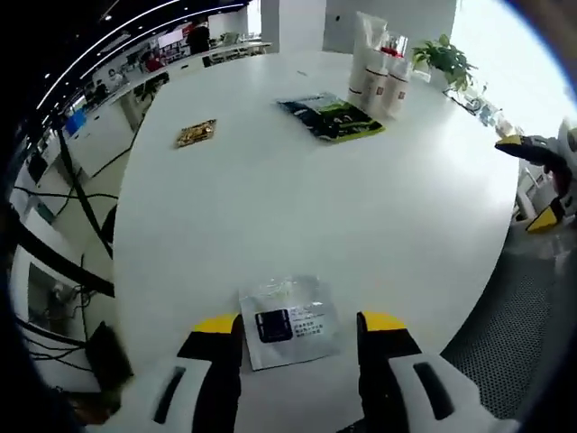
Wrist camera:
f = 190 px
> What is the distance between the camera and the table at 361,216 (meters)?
0.163
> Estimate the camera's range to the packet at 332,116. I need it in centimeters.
24.6
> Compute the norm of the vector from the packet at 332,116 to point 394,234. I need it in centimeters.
19.7
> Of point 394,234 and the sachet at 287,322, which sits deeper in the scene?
point 394,234
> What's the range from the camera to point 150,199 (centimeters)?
17.2
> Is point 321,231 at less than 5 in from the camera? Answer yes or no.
No
